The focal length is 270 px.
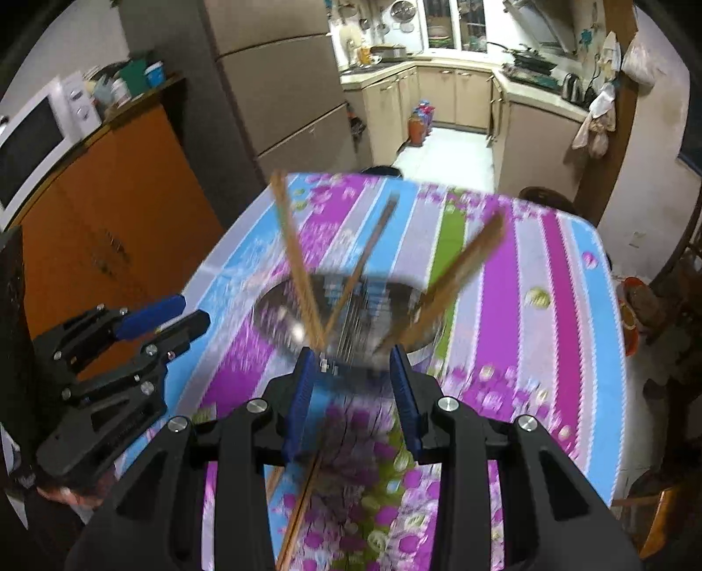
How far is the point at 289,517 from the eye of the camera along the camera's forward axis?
0.713 feet

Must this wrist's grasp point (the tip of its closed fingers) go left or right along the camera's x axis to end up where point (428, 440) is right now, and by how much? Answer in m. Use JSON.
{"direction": "right", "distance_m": 0.020}

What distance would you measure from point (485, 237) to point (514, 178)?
5.166 feet

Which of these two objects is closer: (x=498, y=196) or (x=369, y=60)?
(x=498, y=196)

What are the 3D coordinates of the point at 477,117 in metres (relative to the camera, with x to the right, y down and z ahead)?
(1.309, -1.819, 2.191)

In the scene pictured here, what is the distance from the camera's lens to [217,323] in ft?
1.301

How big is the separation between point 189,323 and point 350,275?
0.433ft

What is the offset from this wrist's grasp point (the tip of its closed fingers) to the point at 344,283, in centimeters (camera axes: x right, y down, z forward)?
(-0.8, -4.3, 10.4)

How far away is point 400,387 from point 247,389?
11.60 inches

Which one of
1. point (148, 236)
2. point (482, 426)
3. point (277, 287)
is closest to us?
point (482, 426)

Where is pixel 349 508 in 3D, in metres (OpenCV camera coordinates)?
(-0.004, 0.236, 0.220)

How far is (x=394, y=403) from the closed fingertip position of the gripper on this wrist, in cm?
19.0

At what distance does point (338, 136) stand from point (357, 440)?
3.736ft

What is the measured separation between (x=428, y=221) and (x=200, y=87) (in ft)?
2.600

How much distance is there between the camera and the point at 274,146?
759 mm

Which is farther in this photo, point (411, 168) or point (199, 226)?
point (411, 168)

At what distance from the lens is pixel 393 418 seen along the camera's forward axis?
277 millimetres

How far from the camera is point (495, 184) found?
163.3cm

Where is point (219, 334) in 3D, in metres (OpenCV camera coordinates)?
(-0.211, 0.070, 0.384)

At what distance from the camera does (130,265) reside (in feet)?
2.079

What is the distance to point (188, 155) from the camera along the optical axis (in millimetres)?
818

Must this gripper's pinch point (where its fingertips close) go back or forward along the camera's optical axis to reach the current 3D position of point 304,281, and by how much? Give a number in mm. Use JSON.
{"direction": "forward", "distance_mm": 104}

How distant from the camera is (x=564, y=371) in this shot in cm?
26.1

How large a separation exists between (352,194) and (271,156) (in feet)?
1.351

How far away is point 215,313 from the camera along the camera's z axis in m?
0.410

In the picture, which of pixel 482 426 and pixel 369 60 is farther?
pixel 369 60

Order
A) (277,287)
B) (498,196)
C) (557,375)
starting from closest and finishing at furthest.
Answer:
(277,287)
(557,375)
(498,196)
